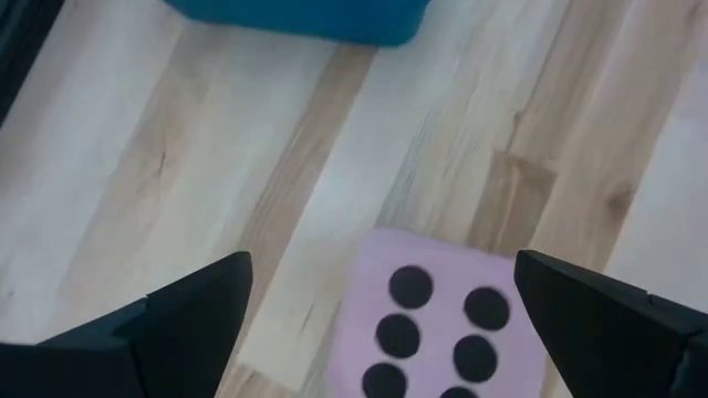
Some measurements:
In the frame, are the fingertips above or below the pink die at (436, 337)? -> In the frame, the fingertips are above the pink die at (436, 337).
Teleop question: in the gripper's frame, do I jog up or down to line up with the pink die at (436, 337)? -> It's down in the gripper's frame.
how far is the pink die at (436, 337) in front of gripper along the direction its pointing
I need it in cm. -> 7.3 centimetres along the approach axis.
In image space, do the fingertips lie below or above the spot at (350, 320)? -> The fingertips appear above the spot at (350, 320) in the camera image.
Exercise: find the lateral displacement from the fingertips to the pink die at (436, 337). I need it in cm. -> I'd say 3.6 centimetres to the right.
